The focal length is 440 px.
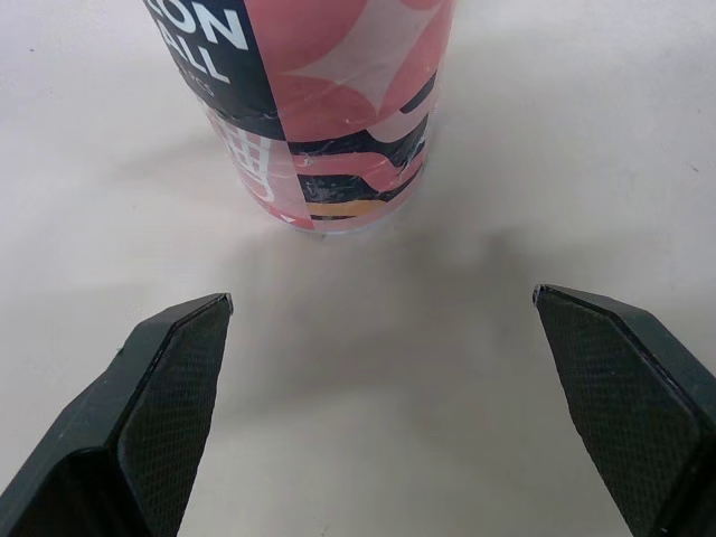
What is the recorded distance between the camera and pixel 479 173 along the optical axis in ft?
0.45

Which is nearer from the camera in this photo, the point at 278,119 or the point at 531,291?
the point at 278,119

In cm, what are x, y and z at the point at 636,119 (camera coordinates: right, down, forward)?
(9.4, -5.1, 14.7)

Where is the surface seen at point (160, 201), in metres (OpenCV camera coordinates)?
(-0.061, -0.021, 0.133)

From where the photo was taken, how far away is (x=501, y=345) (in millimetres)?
116

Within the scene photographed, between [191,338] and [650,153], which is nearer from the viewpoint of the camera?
[191,338]

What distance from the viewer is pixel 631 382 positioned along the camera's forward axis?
69mm

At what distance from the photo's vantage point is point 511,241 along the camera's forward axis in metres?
0.13

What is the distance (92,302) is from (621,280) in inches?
5.84

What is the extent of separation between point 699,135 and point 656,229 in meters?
0.04

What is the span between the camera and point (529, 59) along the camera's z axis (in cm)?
15.5

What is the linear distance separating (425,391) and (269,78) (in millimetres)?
81

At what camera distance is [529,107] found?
0.15m

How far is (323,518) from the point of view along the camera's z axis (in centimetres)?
9.6

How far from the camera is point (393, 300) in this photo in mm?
123

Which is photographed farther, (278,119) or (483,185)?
(483,185)

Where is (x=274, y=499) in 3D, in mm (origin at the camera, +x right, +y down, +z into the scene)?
(-18, 49, 93)

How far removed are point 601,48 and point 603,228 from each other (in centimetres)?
7.5

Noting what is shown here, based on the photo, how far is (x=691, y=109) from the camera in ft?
0.49

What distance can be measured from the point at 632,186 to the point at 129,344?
0.477 feet

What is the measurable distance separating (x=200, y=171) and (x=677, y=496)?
5.38 inches
